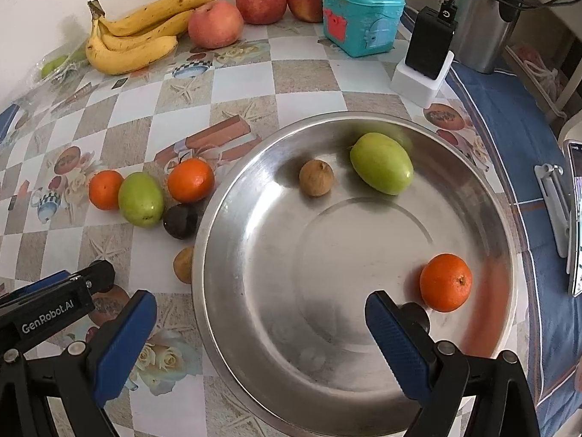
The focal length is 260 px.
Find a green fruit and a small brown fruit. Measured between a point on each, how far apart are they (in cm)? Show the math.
Green fruit: at (382, 163), depth ≈ 16.3 cm
Small brown fruit: at (316, 178), depth ≈ 17.8 cm
Difference across the image ≈ 4.6 cm
Depth difference = 17.8 - 16.3 = 1.5 cm
Distance = √(difference across the image² + depth difference²) = √(4.6² + 1.5²) = 4.8 cm
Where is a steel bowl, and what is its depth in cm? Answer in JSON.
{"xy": [243, 182], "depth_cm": 17.8}
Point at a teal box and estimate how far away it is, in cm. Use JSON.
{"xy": [363, 16], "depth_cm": 19.4}
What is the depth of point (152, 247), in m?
0.201
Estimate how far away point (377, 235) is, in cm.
17.9
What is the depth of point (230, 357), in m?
0.138
